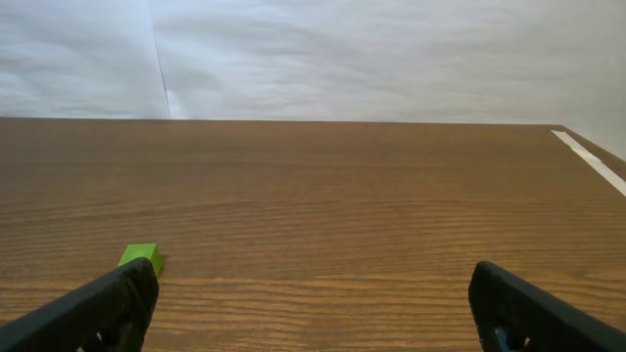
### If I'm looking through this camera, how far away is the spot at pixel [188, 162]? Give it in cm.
It's 49.3 cm away.

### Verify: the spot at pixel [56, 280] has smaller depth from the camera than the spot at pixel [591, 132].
yes

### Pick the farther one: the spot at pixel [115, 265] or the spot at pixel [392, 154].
The spot at pixel [392, 154] lies farther out.

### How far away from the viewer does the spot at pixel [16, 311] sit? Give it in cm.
It's about 27.3 cm away.

